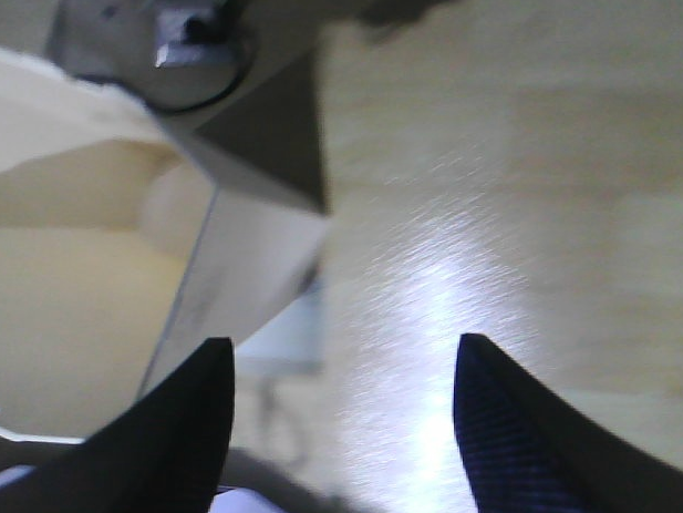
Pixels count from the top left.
Could you tell me how far apart the surface at (x=382, y=426) and the surface at (x=404, y=30) really are, in cm? No need to be exact. Reply in plain English.
=> Measured in 3D, the distance from the surface at (x=382, y=426) to the surface at (x=404, y=30) is 58 centimeters.
Could you tell me how far apart the surface at (x=660, y=371) and the surface at (x=42, y=240) really are, in cm? No need to be exact. Reply in plain English.
=> Measured in 3D, the distance from the surface at (x=660, y=371) to the surface at (x=42, y=240) is 75 centimeters.
Could you tell me how far apart the surface at (x=495, y=424) and the surface at (x=400, y=426) really are, in cm? No need to be exact. Reply in plain English.
=> Measured in 3D, the distance from the surface at (x=495, y=424) to the surface at (x=400, y=426) is 65 centimeters.
Could you estimate how far the surface at (x=382, y=426) is from the camera, in cm? No need to be exact. Reply in plain English.
=> As far as I can tell, the surface at (x=382, y=426) is 72 centimeters from the camera.
